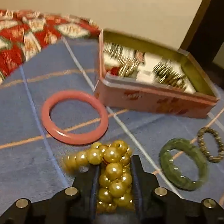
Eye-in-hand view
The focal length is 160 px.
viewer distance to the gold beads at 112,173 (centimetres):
9.4
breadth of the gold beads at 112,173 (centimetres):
1.0
